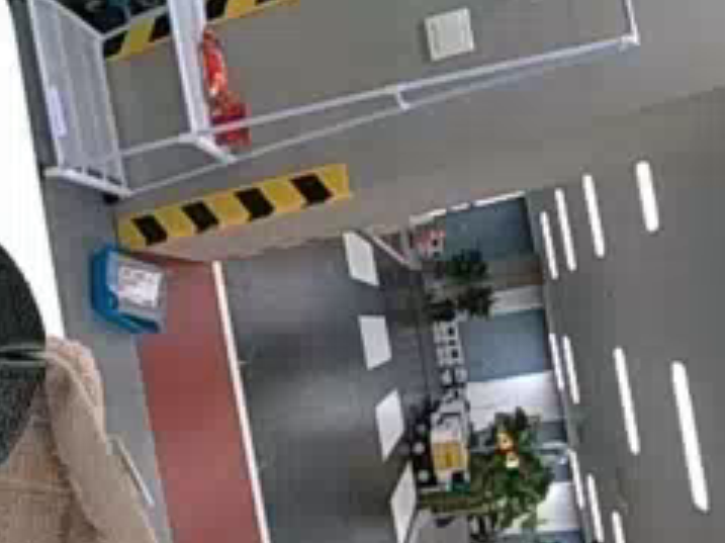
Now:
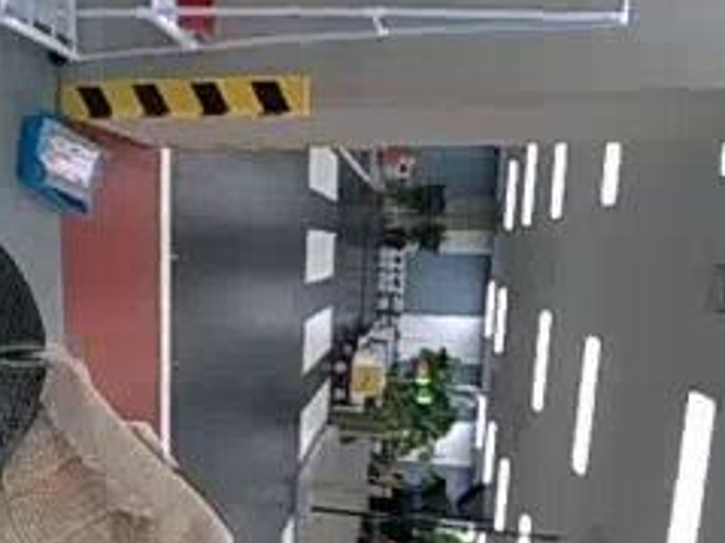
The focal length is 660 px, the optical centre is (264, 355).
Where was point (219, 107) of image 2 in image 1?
[265, 209]
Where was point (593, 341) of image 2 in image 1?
[677, 366]
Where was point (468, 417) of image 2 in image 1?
[563, 475]
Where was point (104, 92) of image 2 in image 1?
[157, 218]
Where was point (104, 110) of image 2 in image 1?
[159, 235]
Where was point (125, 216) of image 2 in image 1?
[191, 331]
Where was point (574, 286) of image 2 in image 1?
[638, 316]
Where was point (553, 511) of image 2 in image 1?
out of view
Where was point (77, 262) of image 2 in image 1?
[156, 380]
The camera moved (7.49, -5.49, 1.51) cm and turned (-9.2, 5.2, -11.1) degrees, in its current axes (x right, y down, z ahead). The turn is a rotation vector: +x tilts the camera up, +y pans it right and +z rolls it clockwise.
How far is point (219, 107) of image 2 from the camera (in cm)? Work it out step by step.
Same point in image 1: (265, 209)
Lens distortion: small
With the camera's turn undone = (265, 209) rotated by (9.2, -5.2, 11.1) degrees = (244, 90)
Disparity in x = 244 - 219 = 25 px
Pixels from centre = 244 - 264 = -20 px
Depth = (focal length * move right - pixels from centre * move ahead) / disparity = (660 * 7.49 - (-20) * 1.51) / 25 = (4943.4 - (-30.2)) / 25 = 4973.6 / 25 = 198.9 cm
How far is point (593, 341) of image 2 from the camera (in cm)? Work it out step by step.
Same point in image 1: (677, 366)
Lens distortion: small
With the camera's turn undone = (677, 366) rotated by (9.2, -5.2, 11.1) degrees = (599, 332)
Disparity in y = 332 - 341 = -9 px, too small to triangulate
Estimated depth: about 580.5 cm
